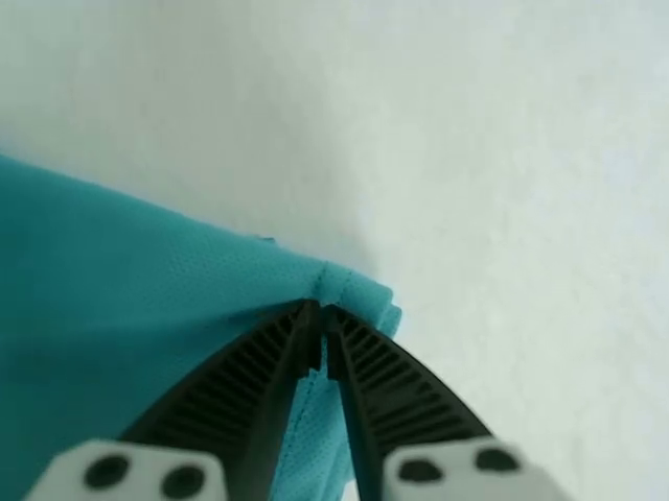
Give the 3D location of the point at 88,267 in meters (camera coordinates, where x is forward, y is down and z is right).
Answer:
(0.132, 0.005, -0.072)

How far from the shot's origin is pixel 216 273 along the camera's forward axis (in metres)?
0.13

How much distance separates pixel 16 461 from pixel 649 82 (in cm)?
21.1

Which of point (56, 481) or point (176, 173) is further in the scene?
point (176, 173)

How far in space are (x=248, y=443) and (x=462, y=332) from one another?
0.08 m

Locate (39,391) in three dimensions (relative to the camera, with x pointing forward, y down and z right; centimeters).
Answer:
(13.5, 4.0, -8.7)

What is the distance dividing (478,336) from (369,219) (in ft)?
0.16

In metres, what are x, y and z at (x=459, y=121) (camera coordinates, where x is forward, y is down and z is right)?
(0.135, -0.037, 0.032)

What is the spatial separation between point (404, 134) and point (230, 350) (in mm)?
76

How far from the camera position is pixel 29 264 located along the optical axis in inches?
5.16

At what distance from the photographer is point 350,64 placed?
132mm

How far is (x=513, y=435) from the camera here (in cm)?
14.7

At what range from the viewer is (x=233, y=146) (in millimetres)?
135

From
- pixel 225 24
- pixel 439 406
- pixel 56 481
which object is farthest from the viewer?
pixel 225 24

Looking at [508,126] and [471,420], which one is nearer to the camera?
[471,420]

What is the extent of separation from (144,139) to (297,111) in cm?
4.4

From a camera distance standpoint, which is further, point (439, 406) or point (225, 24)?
point (225, 24)

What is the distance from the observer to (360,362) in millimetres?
105

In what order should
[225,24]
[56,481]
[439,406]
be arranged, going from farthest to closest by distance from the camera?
[225,24]
[439,406]
[56,481]

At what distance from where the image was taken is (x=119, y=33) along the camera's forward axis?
131 millimetres

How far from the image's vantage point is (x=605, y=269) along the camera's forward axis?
0.14 meters

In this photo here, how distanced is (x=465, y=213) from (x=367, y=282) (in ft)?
0.12

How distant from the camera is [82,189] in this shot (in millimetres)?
131
